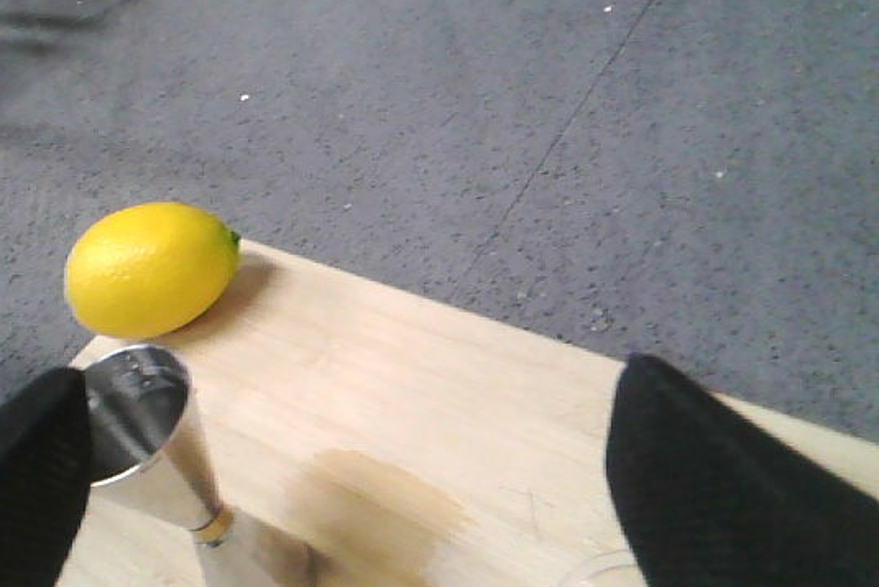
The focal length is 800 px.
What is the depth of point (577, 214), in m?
0.42
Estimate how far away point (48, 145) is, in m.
0.64
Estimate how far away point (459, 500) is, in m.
0.30
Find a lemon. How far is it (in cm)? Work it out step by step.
Location: (150, 265)
Endpoints: (66, 270), (234, 270)
Apparent size = 234 - 66 = 168 px
Real size: about 7.9 cm
Distance from the camera = focal length * real size / apparent size = 800 * 7.9 / 168 = 37.6 cm
